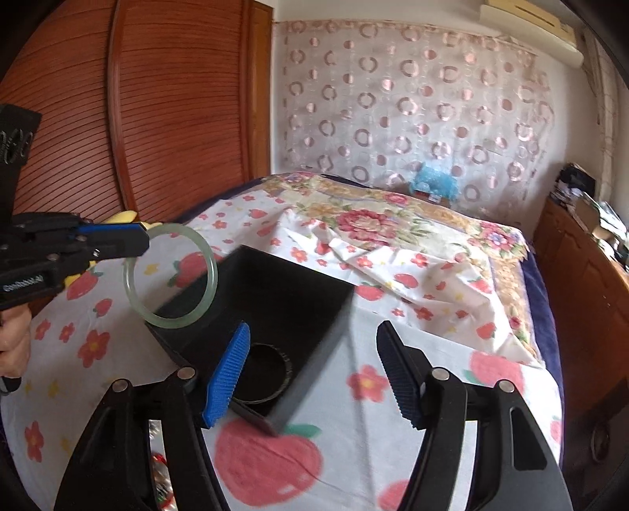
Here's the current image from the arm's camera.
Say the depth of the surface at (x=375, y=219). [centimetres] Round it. 104
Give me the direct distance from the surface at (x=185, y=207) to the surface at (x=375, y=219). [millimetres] 860
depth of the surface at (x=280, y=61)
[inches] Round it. 62
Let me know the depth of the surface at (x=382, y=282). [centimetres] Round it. 68
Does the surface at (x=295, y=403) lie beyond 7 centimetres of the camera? Yes.
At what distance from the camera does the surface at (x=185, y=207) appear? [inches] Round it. 38
